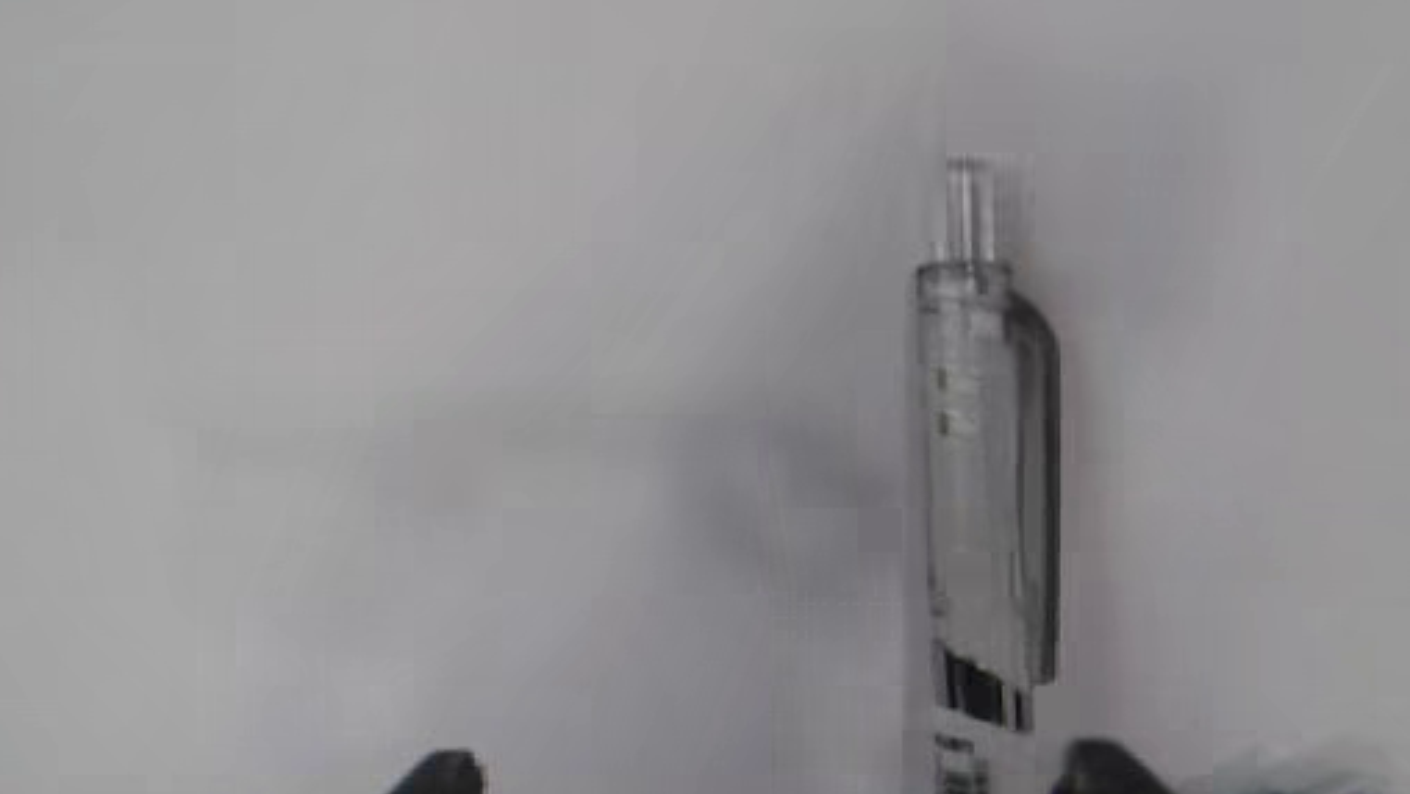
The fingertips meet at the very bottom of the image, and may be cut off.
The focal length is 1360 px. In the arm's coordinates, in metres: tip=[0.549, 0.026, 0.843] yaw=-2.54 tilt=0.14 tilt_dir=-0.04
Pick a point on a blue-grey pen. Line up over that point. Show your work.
Blue-grey pen: pixel (986, 351)
Where the gripper would land: (798, 572)
Gap right in the image ≈ 0.020 m
Gap up in the image ≈ 0.030 m
Image right, in the arm's axes = (cos(yaw), sin(yaw)) = (cos(-2.54), sin(-2.54)) = (-0.824, -0.566)
Image up, in the arm's axes = (-sin(yaw), cos(yaw)) = (0.566, -0.824)
Move = gap right × image right + gap up × image up = 0.020 × (-0.824, -0.566) + 0.030 × (0.566, -0.824) = (0.001, -0.036) m
Target = tip + move = (0.549, 0.026) + (0.001, -0.036) = (0.550, -0.010) m
Length of the move = √(0.001² + (-0.036)²) = 0.036 m
Lined up to begin with (within 0.02 m)? 0.036 ≥ 0.02, so no
